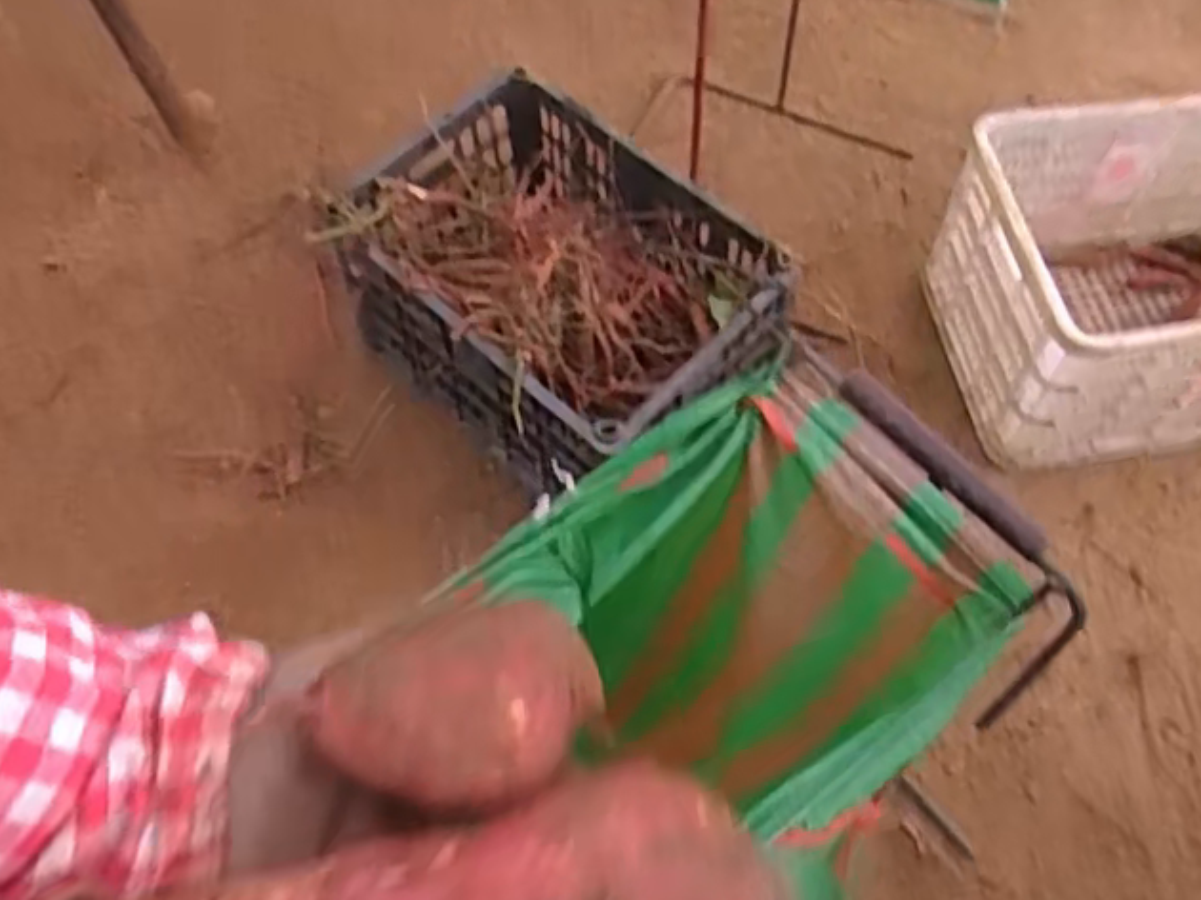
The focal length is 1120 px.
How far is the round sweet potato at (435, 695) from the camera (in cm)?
41.4
